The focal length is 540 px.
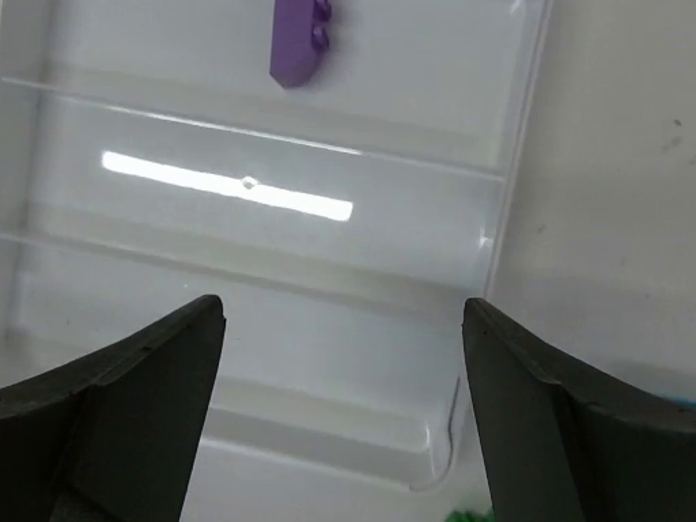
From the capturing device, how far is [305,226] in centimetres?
29.3

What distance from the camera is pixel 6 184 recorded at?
0.294 meters

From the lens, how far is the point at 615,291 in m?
0.283

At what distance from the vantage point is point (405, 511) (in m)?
0.308

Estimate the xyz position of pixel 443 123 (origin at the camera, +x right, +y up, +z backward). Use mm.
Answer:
(51, 73, -280)

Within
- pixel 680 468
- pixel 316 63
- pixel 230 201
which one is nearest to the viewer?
pixel 680 468

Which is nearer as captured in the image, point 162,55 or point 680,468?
point 680,468

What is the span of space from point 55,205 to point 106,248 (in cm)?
3.9

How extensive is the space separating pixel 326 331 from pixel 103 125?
0.170 m

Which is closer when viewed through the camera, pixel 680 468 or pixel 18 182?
pixel 680 468

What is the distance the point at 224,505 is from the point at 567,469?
0.954 ft

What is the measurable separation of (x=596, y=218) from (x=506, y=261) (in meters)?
0.053

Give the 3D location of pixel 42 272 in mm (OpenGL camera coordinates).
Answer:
(-177, -7, -312)

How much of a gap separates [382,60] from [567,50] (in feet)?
0.320

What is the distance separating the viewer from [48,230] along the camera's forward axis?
310mm

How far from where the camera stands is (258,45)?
286 mm

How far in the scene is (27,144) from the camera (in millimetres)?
302

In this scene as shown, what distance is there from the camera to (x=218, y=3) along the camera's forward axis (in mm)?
286

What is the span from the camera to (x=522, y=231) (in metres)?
0.285

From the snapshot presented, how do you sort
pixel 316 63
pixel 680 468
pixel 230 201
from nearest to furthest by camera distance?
1. pixel 680 468
2. pixel 316 63
3. pixel 230 201

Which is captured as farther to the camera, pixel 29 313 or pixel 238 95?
pixel 29 313

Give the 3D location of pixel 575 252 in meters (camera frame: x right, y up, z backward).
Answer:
(0.122, 0.005, -0.283)

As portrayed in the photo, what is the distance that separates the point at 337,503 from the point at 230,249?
158 mm
